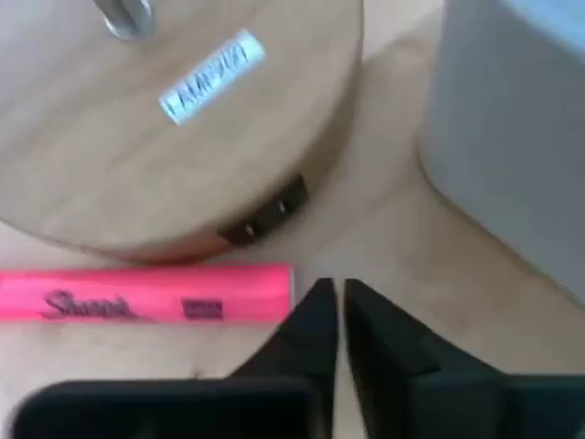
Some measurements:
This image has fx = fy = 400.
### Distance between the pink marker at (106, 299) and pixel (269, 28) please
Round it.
About 4 in

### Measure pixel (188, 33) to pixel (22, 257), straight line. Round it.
About 4 in

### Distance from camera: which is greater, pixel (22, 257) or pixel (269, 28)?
Pixel (22, 257)

